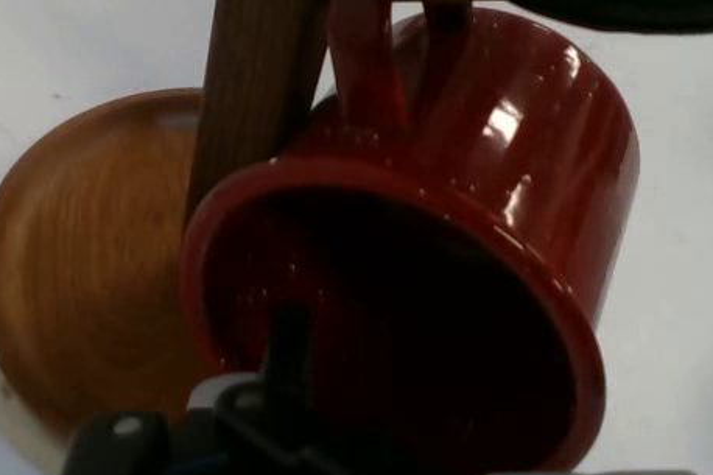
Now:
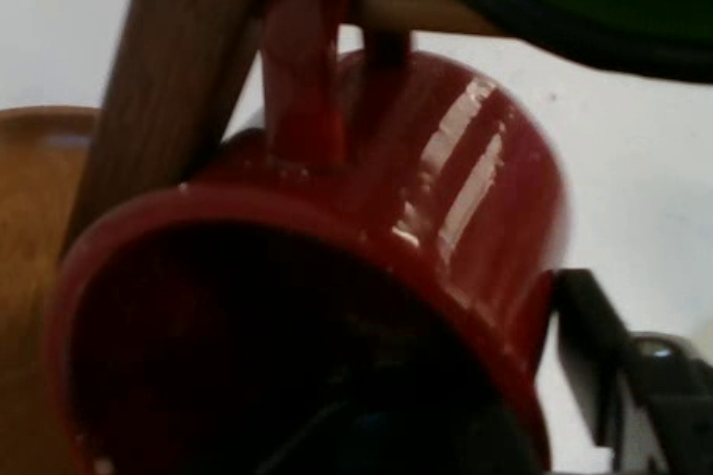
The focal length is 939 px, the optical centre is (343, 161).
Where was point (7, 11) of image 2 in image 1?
[113, 7]
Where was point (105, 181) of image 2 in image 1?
[213, 155]
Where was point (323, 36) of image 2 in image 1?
[379, 16]
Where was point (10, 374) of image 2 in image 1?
[155, 326]
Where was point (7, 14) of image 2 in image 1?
[113, 10]
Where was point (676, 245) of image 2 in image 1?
out of view
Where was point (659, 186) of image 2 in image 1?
out of view
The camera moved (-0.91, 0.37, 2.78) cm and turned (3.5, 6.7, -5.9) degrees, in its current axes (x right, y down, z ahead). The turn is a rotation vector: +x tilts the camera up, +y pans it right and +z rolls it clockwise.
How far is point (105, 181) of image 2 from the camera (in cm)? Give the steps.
Match in image 1: (213, 155)
Lens distortion: small
With the camera's turn undone = (213, 155) rotated by (-3.5, -6.7, 5.9) degrees = (97, 193)
Disparity in y = 193 - 181 = 12 px
Pixels from centre = 193 - 161 = 32 px
Depth = (focal length * move down - pixels from centre * move ahead) / disparity = (939 * 0.37 - 32 * 2.78) / 12 = (347.43 - 88.96) / 12 = 258.47 / 12 = 21.5 cm
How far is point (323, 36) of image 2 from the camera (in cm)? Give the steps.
Match in image 1: (379, 16)
Lens distortion: small
With the camera's turn undone = (379, 16) rotated by (-3.5, -6.7, 5.9) degrees = (281, 73)
Disparity in x = 281 - 323 = -42 px
Pixels from centre = 281 - 343 = -62 px
Depth = (focal length * move right - pixels from centre * move ahead) / disparity = (939 * (-0.91) - (-62) * 2.78) / (-42) = (-854.49 - (-172.36)) / (-42) = -682.13 / (-42) = 16.2 cm
